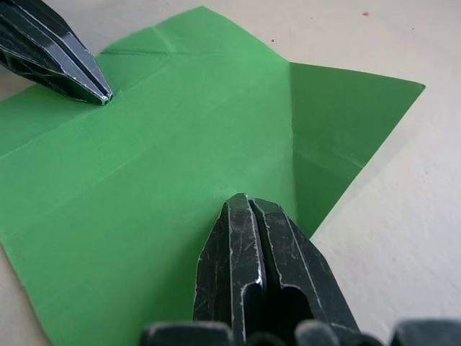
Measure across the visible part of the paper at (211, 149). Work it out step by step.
Physical span ≈ 16.4 cm
Endpoints: (8, 255), (360, 73)
Span in the image = √((360 − 8)² + (255 − 73)²) = 396 px
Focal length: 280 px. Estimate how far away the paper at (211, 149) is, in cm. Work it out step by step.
Depth = focal length × physical span ÷ span in the image = 280 × 16.4 ÷ 396 = 11.6 cm
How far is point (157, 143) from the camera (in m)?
0.117
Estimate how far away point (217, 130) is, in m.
0.121
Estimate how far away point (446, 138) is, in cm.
11.7
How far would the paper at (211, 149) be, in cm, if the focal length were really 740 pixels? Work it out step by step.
Depth = focal length × physical span ÷ span in the image = 740 × 16.4 ÷ 396 = 30.6 cm
